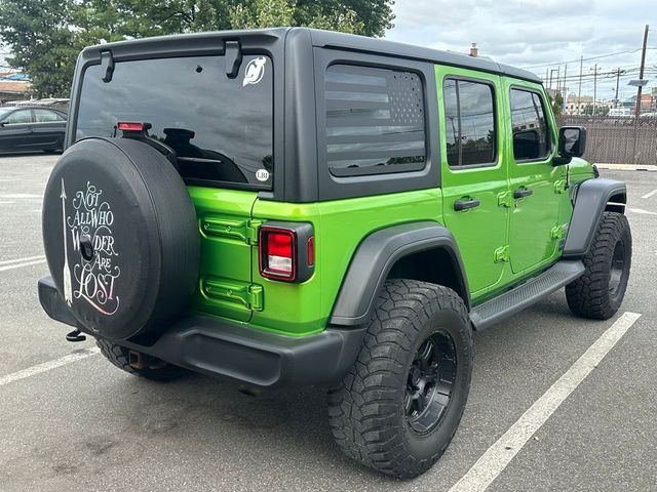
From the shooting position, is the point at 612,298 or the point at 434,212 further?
the point at 612,298

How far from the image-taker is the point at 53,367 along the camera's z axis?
4.11 meters

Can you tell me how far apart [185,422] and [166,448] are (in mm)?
274

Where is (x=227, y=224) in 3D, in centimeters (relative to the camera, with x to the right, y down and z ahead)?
(-42, -9, 265)

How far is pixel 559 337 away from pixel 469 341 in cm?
193

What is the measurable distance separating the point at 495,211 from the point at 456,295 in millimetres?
874

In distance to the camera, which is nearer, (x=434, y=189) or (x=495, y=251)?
(x=434, y=189)

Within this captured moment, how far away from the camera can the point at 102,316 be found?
268 cm

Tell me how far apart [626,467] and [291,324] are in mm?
1730

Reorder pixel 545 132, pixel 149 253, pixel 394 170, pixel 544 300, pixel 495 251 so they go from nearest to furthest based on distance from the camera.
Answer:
1. pixel 149 253
2. pixel 394 170
3. pixel 495 251
4. pixel 545 132
5. pixel 544 300

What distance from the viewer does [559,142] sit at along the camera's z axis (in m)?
4.57

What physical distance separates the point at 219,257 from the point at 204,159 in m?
0.43

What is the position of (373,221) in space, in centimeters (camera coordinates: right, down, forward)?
(19, -10, 278)

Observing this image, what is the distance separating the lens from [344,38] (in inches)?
106

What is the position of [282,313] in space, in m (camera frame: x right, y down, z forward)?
(-0.18, 0.27, 2.56)

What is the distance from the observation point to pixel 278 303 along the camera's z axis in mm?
2568

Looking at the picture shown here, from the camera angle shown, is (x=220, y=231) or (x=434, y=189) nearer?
(x=220, y=231)

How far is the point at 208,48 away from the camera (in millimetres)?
2725

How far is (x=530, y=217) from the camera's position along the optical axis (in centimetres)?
419

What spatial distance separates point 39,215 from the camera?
31.1 ft

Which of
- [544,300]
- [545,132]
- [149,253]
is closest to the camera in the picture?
[149,253]

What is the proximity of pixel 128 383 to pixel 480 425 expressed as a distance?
2.06 meters

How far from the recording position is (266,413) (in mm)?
3494
